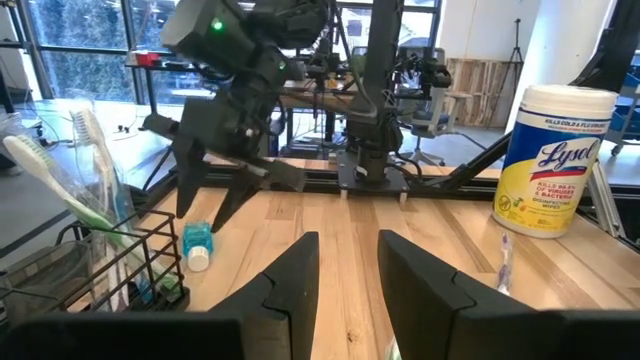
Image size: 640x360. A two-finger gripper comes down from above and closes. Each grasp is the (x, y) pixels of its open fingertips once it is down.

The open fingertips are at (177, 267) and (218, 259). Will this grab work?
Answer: Yes

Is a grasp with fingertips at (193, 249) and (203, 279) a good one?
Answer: No

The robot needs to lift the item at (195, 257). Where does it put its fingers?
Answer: [[178, 267], [217, 259]]

